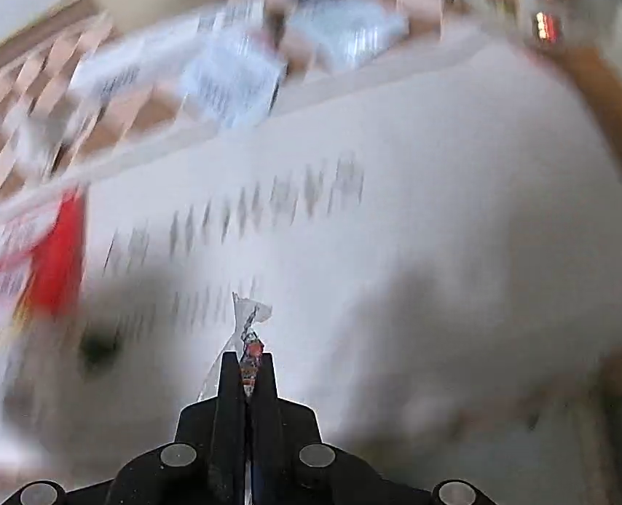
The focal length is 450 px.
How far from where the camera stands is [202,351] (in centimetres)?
27.6

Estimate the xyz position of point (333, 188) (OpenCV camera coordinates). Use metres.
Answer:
(0.015, -0.043, 0.306)

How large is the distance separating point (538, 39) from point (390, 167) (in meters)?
0.179

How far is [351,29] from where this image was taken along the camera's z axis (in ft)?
1.201

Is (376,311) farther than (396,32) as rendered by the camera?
No

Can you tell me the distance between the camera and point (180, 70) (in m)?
0.394

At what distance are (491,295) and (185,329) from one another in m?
0.193

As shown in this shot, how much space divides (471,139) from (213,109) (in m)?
0.210

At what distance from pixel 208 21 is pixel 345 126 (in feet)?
0.594

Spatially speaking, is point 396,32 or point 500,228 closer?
point 500,228

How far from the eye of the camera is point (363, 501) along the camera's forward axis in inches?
2.68

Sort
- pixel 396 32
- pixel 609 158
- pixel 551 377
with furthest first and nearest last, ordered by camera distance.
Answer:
pixel 396 32
pixel 609 158
pixel 551 377

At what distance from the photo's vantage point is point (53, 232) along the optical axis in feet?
1.156

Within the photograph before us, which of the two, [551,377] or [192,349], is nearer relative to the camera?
[551,377]

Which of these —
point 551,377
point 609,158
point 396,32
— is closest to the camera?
point 551,377

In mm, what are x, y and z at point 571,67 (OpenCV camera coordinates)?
(218, -147, 304)

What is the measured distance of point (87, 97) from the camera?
408 millimetres

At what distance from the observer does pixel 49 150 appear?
39.7 centimetres

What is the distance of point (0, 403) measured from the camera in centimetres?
29.2

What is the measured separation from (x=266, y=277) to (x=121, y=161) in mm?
183

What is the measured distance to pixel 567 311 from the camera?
0.239 metres

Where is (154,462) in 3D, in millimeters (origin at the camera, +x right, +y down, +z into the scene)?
(-28, 39, 73)

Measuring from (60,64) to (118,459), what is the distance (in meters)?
0.480
